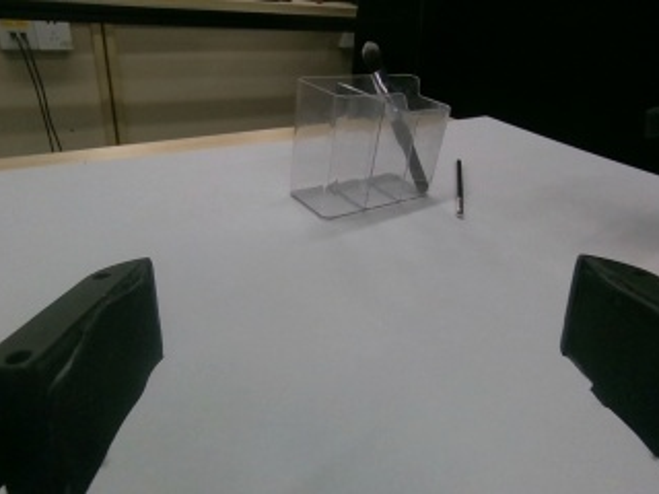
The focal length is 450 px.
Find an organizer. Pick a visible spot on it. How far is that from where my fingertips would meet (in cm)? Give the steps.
Where the fingertips would meet: pixel (355, 277), depth ≈ 11.4 cm
Organizer: pixel (369, 132), depth ≈ 34.5 cm
Forward = object depth - fingertip depth = 34.5 - 11.4 = 23.1 cm
Right of the fingertips ≈ 3.0 cm
Down from the fingertips ≈ -9.6 cm
Straight-line distance = sqrt(forward^2 + right^2 + down^2) = sqrt(23.1^2 + 3.0^2 + (-9.6)^2) = 25.2 cm
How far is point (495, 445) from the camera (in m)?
0.201
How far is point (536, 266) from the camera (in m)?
0.339
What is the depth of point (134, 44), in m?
1.361
